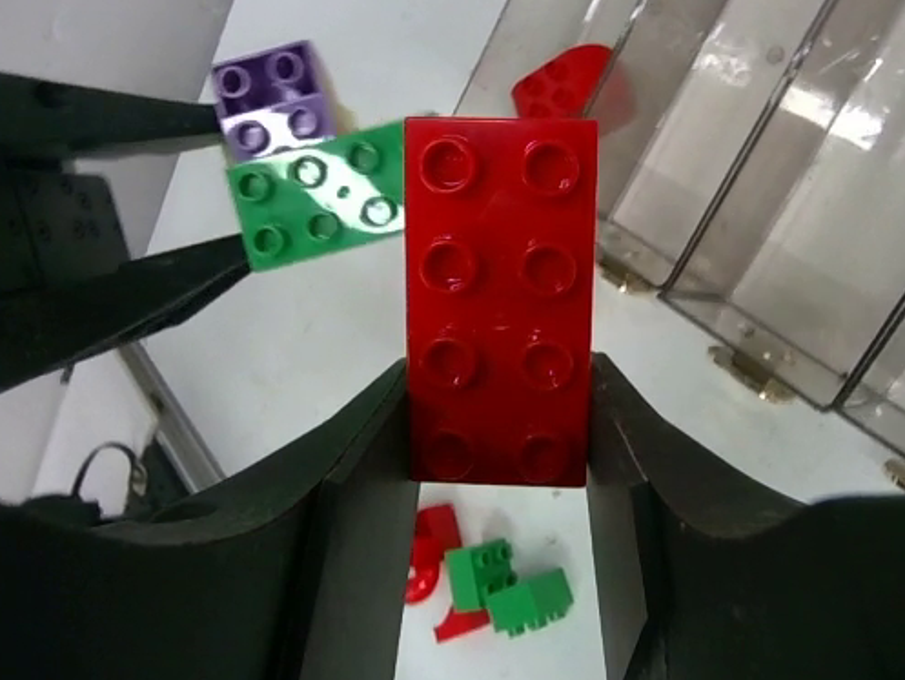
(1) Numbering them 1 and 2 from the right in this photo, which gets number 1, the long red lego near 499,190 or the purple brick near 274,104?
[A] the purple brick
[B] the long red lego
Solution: [B]
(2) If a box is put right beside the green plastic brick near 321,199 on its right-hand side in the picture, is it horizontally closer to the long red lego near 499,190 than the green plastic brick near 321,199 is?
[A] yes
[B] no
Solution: [A]
